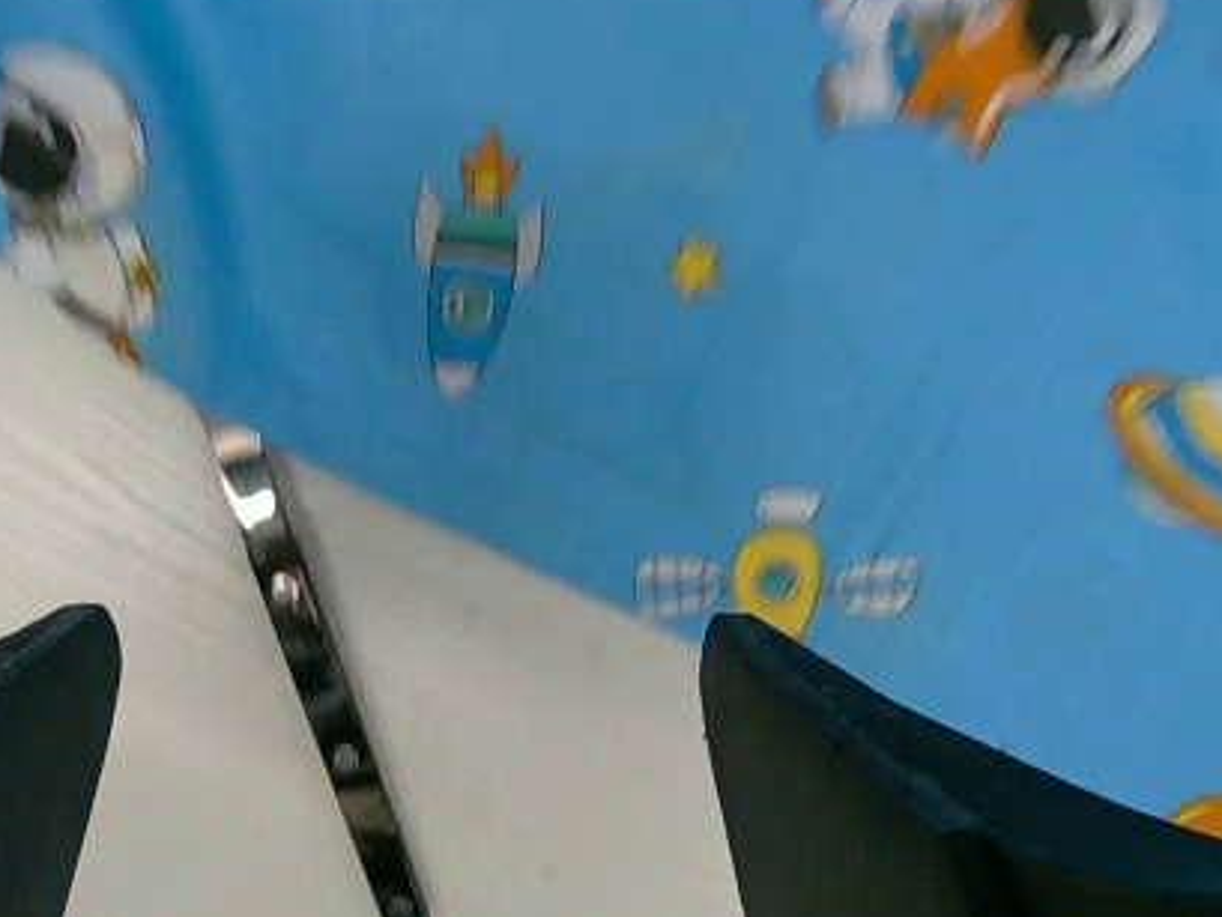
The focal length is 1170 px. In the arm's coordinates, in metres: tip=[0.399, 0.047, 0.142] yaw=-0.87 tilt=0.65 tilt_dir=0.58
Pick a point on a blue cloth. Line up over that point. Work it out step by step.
Blue cloth: pixel (1056, 398)
Spot straight below the gripper: (379, 447)
Offset right in the picture: about 0.160 m
Offset up in the picture: about 0.011 m
Picture right, in the arm's axes = (cos(yaw), sin(yaw)) = (cos(-0.87), sin(-0.87)) = (0.645, -0.764)
Picture up, in the arm's axes = (-sin(yaw), cos(yaw)) = (0.764, 0.645)
Move = offset right * picture right + offset up * picture up = 0.160 * (0.645, -0.764) + 0.011 * (0.764, 0.645) = (0.112, -0.115) m
New position = tip + move = (0.399, 0.047) + (0.112, -0.115) = (0.511, -0.068) m
Distance to move = sqrt(0.112^2 + (-0.115)^2) = 0.161 m
Already lined up (within 0.02 m)? 0.161 >= 0.02, so no
